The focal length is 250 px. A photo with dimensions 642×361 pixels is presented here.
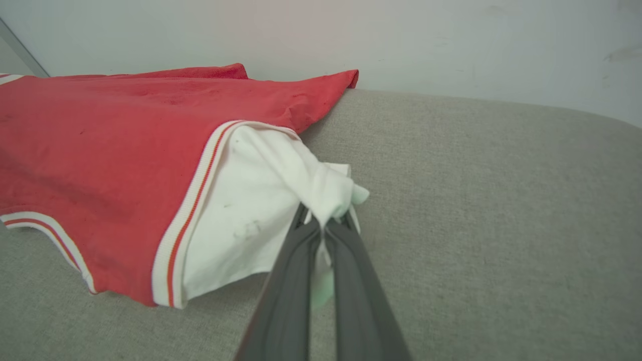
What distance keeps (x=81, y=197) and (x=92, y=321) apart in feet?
0.289

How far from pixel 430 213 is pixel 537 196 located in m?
0.099

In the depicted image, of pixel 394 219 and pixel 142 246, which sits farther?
pixel 394 219

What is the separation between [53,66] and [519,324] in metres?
1.243

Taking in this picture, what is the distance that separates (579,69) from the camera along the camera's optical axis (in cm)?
37.5

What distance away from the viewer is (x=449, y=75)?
44.6 centimetres

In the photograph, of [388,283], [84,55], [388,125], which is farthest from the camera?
[84,55]

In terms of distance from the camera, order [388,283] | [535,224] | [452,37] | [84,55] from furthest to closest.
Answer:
[84,55] → [452,37] → [535,224] → [388,283]

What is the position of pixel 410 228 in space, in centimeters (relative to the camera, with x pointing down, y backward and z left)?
(3.9, -18.6, -6.9)

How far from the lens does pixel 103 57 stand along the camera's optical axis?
25.69 inches

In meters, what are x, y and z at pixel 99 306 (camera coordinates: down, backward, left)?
(0.091, -0.164, 0.155)

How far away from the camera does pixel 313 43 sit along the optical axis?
475 mm

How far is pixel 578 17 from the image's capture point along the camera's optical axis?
329 millimetres

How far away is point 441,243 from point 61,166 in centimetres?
29.7

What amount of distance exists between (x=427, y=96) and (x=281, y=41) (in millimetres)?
320

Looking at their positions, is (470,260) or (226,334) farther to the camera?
(470,260)

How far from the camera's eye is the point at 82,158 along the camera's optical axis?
179 mm

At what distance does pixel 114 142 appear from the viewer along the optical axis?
0.178m

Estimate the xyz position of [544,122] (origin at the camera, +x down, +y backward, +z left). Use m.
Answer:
(-0.065, -0.275, -0.263)

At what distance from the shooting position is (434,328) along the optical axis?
0.145m

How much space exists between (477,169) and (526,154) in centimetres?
6.2

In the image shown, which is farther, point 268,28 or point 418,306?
point 268,28

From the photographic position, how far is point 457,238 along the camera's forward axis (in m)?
0.180
